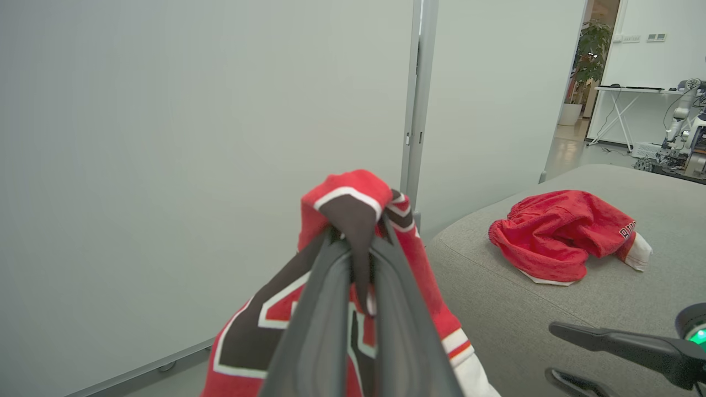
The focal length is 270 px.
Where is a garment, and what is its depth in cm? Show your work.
Position in the image: (562, 225)
Edge pixels: (560, 190), (577, 280)
Span in pixels = √((577 − 560)² + (280 − 190)²) = 92 px
Actual span ≈ 14.3 cm
Depth = focal length × actual span / span in pixels = 270 × 14.3 / 92 = 42.0 cm
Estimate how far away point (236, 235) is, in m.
0.559
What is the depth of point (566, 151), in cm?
281.2
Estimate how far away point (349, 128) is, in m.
0.640
